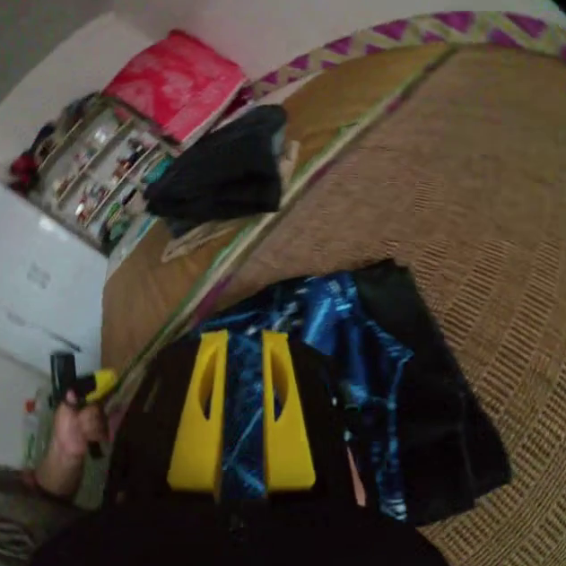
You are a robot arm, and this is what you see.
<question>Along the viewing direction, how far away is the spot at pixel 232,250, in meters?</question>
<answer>0.528 m</answer>
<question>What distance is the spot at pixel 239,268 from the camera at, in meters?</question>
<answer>0.477 m</answer>
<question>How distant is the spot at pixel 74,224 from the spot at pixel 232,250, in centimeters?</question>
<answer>243.5 cm</answer>
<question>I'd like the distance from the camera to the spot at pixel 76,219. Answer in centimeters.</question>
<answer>203.2 cm</answer>
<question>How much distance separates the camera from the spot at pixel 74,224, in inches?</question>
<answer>76.9 in</answer>
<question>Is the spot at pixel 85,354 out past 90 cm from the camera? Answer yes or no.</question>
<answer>yes</answer>
